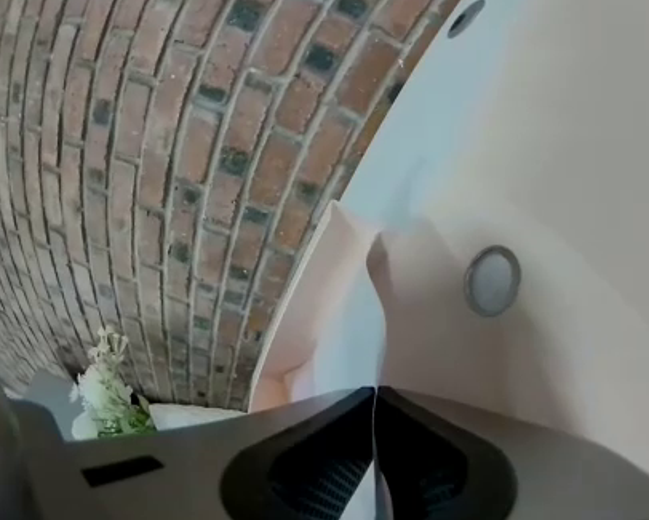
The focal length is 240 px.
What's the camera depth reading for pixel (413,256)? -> It's roughly 0.144m from the lens.
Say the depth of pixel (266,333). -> Estimated at 0.558m.
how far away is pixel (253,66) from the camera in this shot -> Around 0.278m.
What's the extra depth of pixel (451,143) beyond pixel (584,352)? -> 0.098m, approximately.
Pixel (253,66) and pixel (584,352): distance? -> Best guess: 0.408m.
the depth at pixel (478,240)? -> Roughly 0.096m from the viewpoint.
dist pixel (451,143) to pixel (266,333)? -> Roughly 0.537m.
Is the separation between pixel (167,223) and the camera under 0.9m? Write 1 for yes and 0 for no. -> 1
